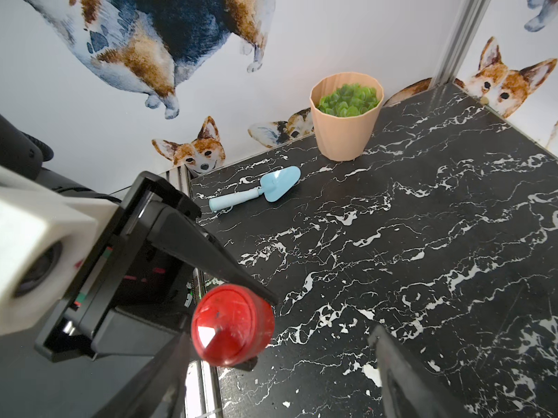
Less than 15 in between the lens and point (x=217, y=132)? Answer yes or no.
No.
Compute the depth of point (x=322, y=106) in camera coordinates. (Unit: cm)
45.5 cm.
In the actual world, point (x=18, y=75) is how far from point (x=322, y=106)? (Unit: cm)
50.3 cm.
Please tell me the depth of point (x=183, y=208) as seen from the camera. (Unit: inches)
6.3 in.
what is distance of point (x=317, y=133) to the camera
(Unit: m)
0.488 m.
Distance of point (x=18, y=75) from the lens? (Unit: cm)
38.2 cm.
